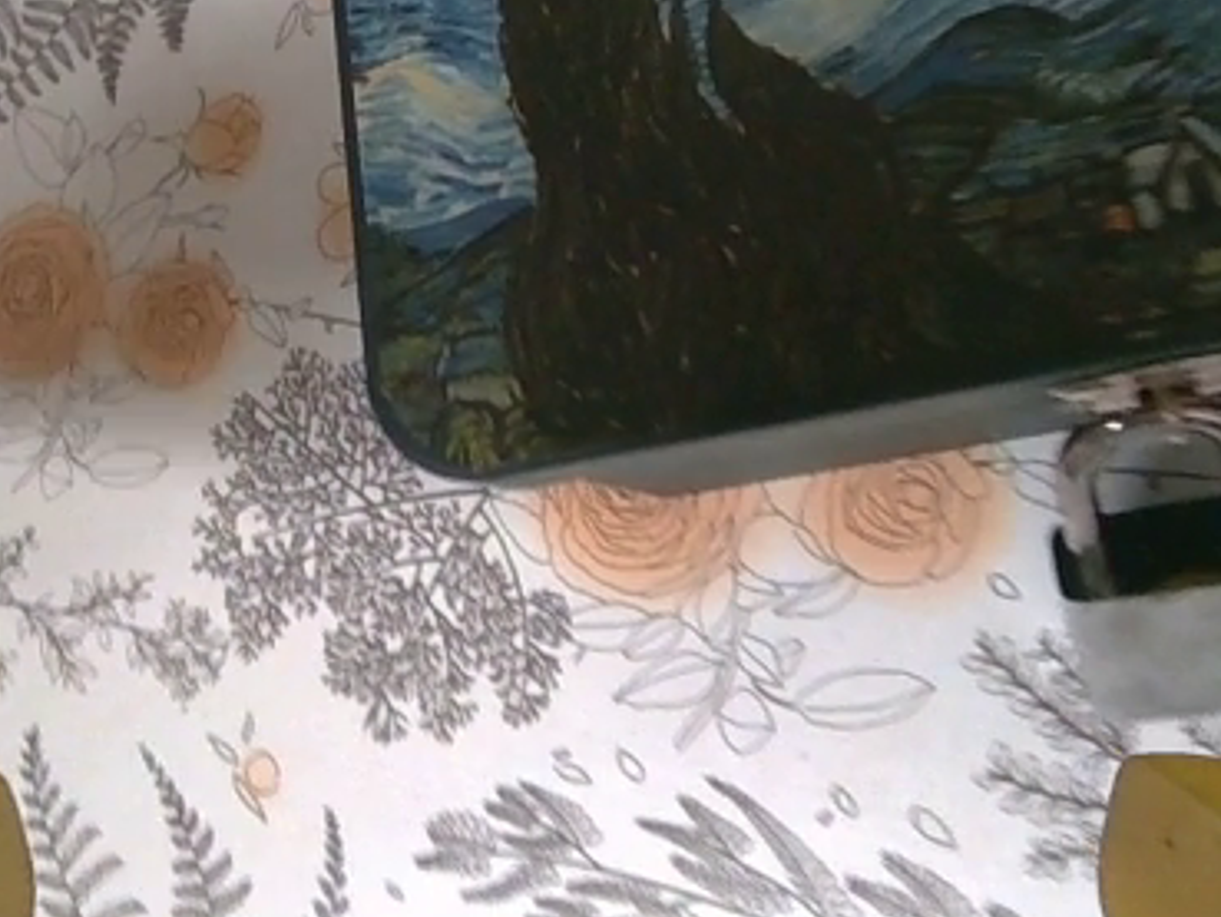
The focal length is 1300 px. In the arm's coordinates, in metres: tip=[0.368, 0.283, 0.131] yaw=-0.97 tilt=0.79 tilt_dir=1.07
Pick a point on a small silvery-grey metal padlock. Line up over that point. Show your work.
Small silvery-grey metal padlock: at (1196, 597)
Spot straight below the gripper: (872, 730)
Gap right in the picture ≈ 0.046 m
Gap up in the picture ≈ 0.017 m
Picture right, in the arm's axes = (cos(yaw), sin(yaw)) = (cos(-0.97), sin(-0.97)) = (0.565, -0.825)
Picture up, in the arm's axes = (-sin(yaw), cos(yaw)) = (0.825, 0.565)
Move = gap right × picture right + gap up × picture up = 0.046 × (0.565, -0.825) + 0.017 × (0.825, 0.565) = (0.040, -0.028) m
Goal = tip + move = (0.368, 0.283) + (0.040, -0.028) = (0.408, 0.255) m
Distance to move = √(0.040² + (-0.028)²) = 0.049 m
Lined up already (within 0.02 m)? 0.049 ≥ 0.02, so no
